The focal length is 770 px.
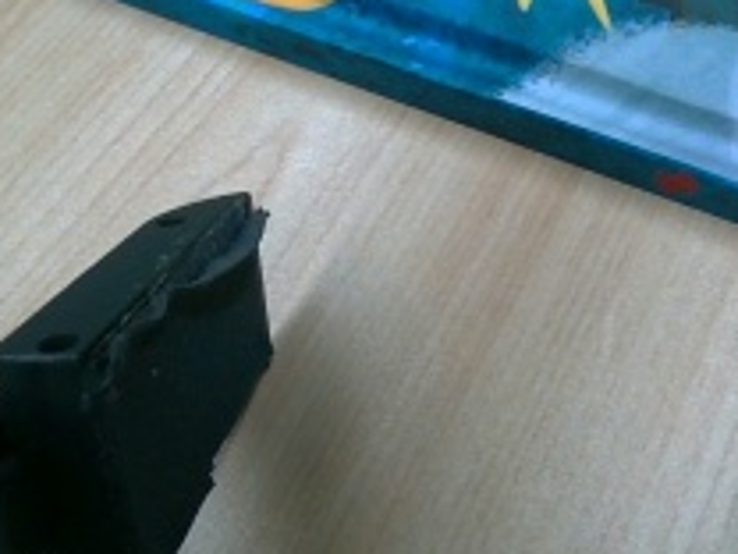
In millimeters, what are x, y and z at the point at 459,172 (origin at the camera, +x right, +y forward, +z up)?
(14, 115, 16)

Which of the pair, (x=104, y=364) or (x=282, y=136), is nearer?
(x=104, y=364)

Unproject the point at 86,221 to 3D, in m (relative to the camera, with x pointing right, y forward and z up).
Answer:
(-0.040, 0.121, 0.008)

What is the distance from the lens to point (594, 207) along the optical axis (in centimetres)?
11.0

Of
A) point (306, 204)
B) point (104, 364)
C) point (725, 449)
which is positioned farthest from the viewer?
point (306, 204)

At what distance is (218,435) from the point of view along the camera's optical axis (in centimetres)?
8.3

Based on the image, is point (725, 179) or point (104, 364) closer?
point (104, 364)

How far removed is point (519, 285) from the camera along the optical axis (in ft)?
0.351

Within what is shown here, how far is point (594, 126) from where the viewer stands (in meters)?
0.109

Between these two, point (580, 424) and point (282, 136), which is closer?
point (580, 424)

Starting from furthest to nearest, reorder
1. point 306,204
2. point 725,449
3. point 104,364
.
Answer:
point 306,204 > point 725,449 > point 104,364

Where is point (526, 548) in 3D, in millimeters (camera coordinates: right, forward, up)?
(20, 94, -34)

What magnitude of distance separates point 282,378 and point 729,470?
0.197ft

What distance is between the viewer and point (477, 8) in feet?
0.392

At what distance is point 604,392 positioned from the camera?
100mm

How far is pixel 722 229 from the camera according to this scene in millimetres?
106

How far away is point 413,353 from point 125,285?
0.043 meters

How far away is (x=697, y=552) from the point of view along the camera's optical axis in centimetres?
9.0

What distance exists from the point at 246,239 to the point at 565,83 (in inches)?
2.16

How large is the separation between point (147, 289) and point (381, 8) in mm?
68

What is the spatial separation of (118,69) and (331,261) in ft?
0.162

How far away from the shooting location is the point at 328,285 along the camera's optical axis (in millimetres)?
111
